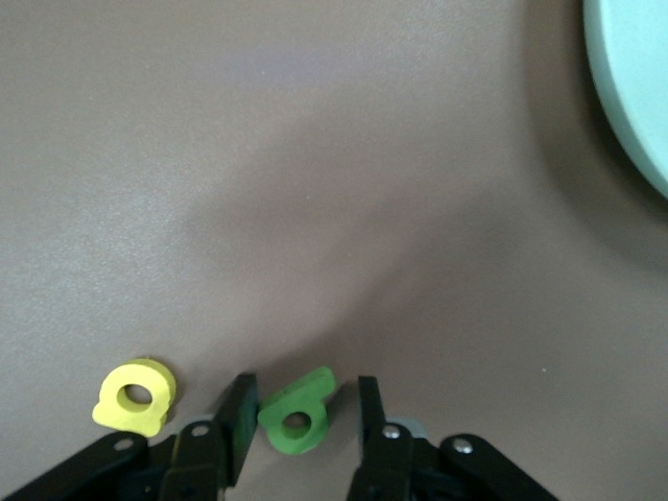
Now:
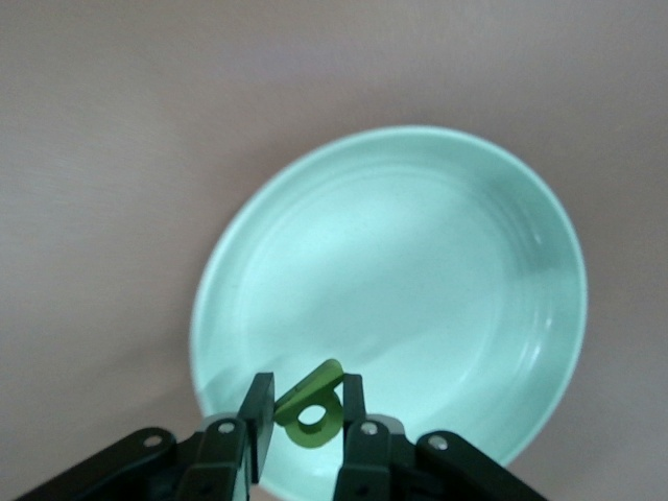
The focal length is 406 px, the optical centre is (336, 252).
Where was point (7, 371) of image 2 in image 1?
[352, 135]
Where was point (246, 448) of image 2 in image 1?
on the gripper
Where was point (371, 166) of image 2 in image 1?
out of view
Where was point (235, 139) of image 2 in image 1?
out of view
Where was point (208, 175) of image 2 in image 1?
out of view
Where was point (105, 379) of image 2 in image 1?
[455, 135]
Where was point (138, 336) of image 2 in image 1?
[483, 75]
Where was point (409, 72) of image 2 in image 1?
out of view
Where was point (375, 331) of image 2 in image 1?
out of view
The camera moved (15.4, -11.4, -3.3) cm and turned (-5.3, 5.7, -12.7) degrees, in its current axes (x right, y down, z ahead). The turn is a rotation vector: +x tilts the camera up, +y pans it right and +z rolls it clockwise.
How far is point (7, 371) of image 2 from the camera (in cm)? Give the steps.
Same point in image 1: (352, 135)
Lens distortion: small
Without the rotation = (352, 135) rotated by (5.3, -5.7, 12.7) degrees = (342, 96)
Disparity in x = 342 - 7 = 335 px
Pixels from centre = 342 - 336 = 6 px
Depth = (focal length · move right - pixels from centre · move ahead) / disparity = (406 · 15.4 - 6 · (-3.3)) / 335 = (6252.4 - (-19.8)) / 335 = 6272.2 / 335 = 18.7 cm
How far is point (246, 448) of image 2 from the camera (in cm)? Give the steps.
Same point in image 1: it moves with the camera, so can't triangulate
Depth ≈ 11.7 cm
